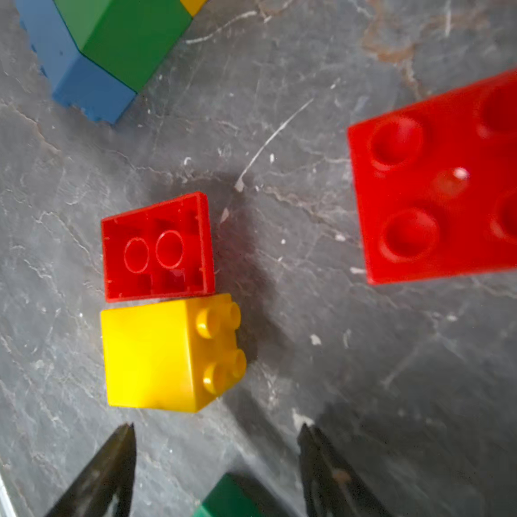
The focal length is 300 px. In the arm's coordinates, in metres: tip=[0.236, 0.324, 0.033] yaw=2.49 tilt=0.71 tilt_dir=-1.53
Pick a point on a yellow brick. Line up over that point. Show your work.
Yellow brick: at (162, 356)
Going straight down, the gripper lands at: (249, 415)
Offset right in the picture ≈ -0.016 m
Offset up in the picture ≈ 0.024 m
Picture right, in the arm's axes = (cos(yaw), sin(yaw)) = (cos(2.49), sin(2.49)) = (-0.795, 0.606)
Picture up, in the arm's axes = (-sin(yaw), cos(yaw)) = (-0.606, -0.795)
Move = offset right · picture right + offset up · picture up = -0.016 · (-0.795, 0.606) + 0.024 · (-0.606, -0.795) = (-0.002, -0.029) m
Goal = tip + move = (0.236, 0.324) + (-0.002, -0.029) = (0.234, 0.295) m
Distance to move = √((-0.002)² + (-0.029)²) = 0.029 m
Lined up already (within 0.02 m)? 0.029 ≥ 0.02, so no
